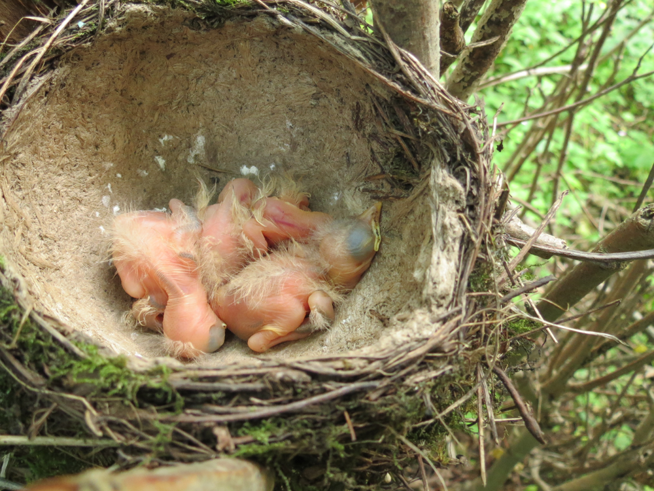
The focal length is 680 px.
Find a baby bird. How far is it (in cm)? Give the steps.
Location: (167, 277)
Edge pixels: (140, 211), (198, 355)
Size in the image = sqrt((198 - 140)^2 + (355 - 211)^2) = 155 px
Physical size ≈ 3.2 cm
Depth = focal length * physical size / size in the image = 680 * 3.2 / 155 = 14.0 cm
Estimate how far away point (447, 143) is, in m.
0.118
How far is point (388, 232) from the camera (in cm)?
13.5
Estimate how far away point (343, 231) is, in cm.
13.7
